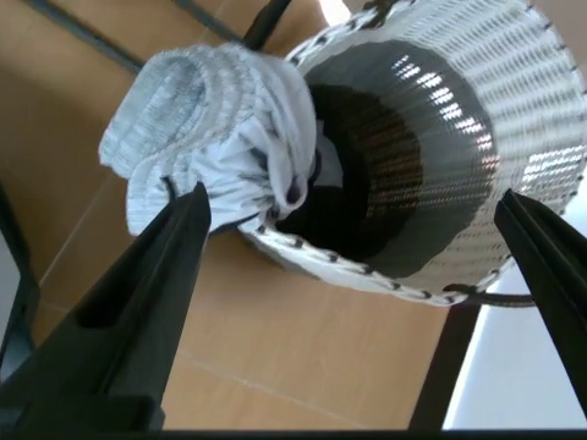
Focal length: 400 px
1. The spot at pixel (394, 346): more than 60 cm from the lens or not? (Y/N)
Y
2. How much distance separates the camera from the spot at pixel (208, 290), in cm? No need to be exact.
~72 cm
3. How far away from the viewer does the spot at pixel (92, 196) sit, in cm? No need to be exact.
~66 cm
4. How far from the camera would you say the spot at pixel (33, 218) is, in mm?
~635 mm
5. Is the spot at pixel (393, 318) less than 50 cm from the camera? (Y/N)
N
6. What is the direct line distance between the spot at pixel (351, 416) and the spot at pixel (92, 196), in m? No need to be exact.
~0.66 m
